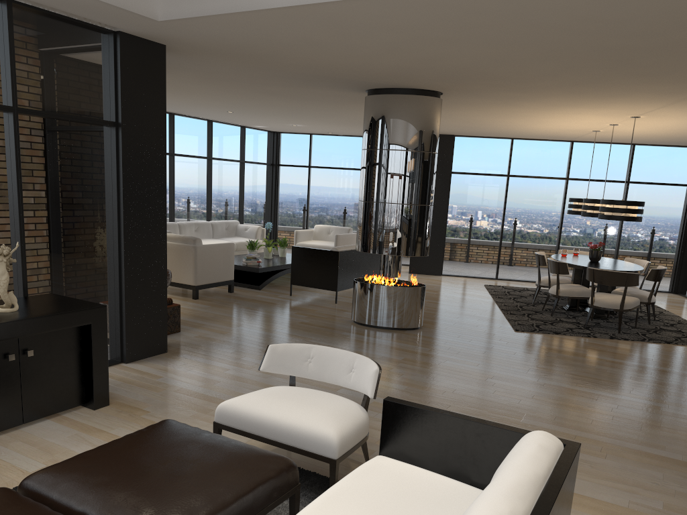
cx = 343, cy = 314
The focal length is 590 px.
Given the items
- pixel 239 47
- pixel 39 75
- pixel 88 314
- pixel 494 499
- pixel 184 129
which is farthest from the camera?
pixel 184 129

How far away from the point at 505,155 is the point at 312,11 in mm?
8315

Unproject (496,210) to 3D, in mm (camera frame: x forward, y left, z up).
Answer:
(11620, -2995, 2042)

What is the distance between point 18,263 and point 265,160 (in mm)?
9162

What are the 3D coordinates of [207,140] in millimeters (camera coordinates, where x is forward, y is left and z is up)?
(11341, 2601, 3329)

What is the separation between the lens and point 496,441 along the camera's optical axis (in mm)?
2346

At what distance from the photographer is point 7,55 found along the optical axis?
13.2 ft

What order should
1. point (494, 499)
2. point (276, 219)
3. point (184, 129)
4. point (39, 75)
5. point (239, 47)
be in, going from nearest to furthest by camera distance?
point (494, 499), point (39, 75), point (239, 47), point (184, 129), point (276, 219)

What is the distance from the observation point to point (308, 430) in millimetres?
3016

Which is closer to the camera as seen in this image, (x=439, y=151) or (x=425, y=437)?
(x=425, y=437)

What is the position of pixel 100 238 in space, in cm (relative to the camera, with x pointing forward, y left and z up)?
(492, 202, 63)

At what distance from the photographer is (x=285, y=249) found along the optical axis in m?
10.5

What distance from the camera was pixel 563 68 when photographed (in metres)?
5.07

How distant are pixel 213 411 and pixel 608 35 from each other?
376 cm

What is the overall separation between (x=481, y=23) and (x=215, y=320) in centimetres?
446

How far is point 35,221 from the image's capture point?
4406 millimetres

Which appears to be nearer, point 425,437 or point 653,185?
point 425,437

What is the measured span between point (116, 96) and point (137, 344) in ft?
6.88

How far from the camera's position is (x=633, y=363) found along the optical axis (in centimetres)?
625

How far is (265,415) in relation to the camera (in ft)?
10.3

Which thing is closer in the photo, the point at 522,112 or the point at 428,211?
the point at 428,211

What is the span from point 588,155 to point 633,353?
19.1 ft

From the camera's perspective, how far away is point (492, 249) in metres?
11.8
